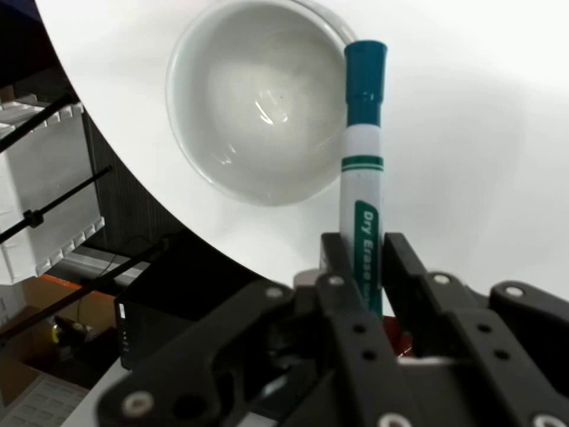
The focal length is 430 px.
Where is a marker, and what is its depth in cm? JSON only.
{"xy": [362, 172], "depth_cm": 16.9}
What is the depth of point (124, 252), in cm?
152.6
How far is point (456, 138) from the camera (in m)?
0.32
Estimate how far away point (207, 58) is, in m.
0.28
